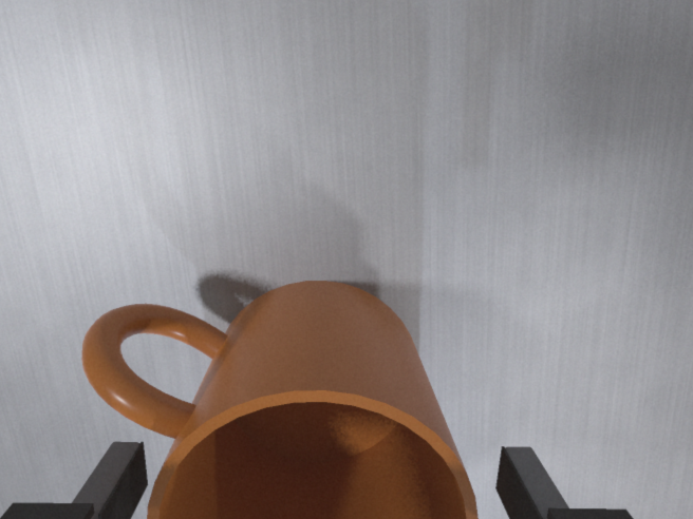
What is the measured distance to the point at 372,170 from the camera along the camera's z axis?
0.574 ft

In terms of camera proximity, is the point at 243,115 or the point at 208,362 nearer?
the point at 243,115

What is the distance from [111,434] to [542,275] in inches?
7.51

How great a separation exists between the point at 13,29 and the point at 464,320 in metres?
0.192

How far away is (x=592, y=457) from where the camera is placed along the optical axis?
21.5 centimetres

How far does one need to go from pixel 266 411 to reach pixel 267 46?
0.460ft

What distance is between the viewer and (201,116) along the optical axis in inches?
6.57

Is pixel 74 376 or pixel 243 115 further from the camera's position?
pixel 74 376

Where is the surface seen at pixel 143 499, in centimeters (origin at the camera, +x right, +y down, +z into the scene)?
(-9.1, 10.8, 21.1)

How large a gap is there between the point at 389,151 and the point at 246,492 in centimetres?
13.5

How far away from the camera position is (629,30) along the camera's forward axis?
16.6cm

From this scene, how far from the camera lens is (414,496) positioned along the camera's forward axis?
0.531ft

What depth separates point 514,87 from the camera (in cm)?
16.9

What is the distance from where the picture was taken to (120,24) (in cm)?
15.8

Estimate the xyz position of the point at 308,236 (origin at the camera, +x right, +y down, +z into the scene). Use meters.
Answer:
(-0.014, -0.009, 0.181)

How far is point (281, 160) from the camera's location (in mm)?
172
